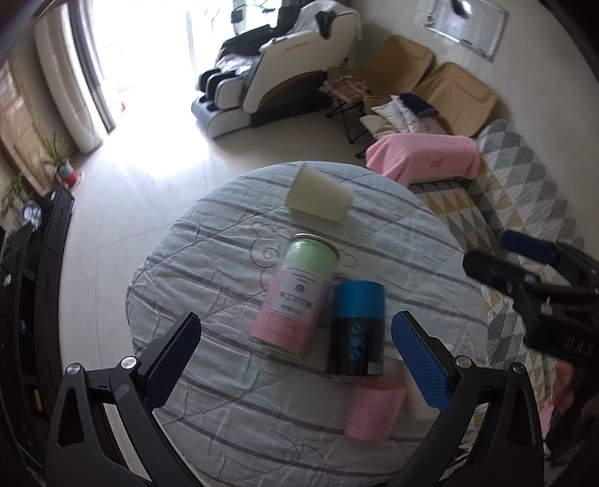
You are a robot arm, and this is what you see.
1. What's the distance from my viewpoint to the point at x=464, y=280? I need it in centimeters. Number only.
32.1
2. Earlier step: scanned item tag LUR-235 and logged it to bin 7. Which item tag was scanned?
The scanned item tag was LUR-235.
3. Give me the depth of the point at x=341, y=379. I need it in centimeters. Number only.
21.1
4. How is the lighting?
The far end of the room is overexposed by bright daylight, while the nearer area is dimmer.
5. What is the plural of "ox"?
Oxen
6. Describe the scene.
A living room is seen from above, with cups and cylindrical containers on a round table in the middle. Behind it are a massage chair, tan folding chairs and a sofa with a patterned cover. Black gripper parts reach in from the lower edge and the right side.
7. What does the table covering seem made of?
Quilted fabric
